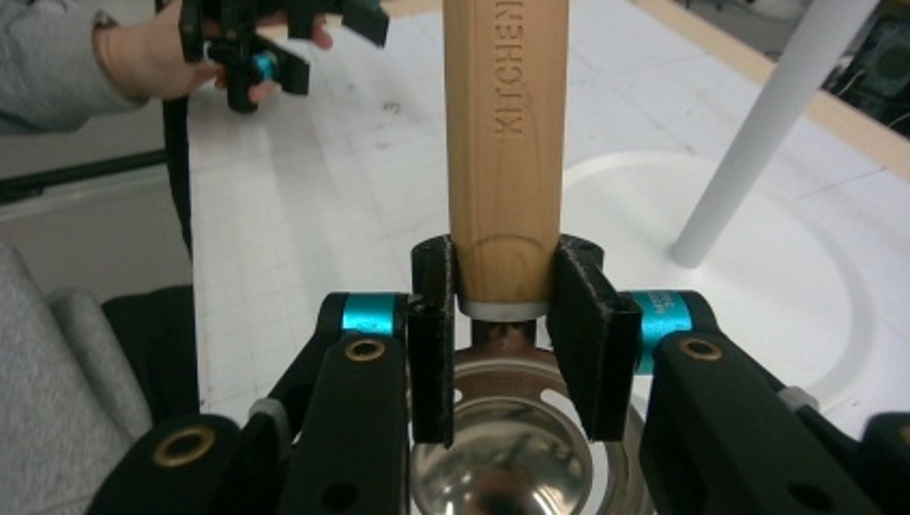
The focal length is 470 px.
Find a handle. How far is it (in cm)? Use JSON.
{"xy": [505, 129], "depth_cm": 9.0}
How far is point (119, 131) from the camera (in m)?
1.406
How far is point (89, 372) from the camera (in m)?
0.294
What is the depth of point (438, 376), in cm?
7.4
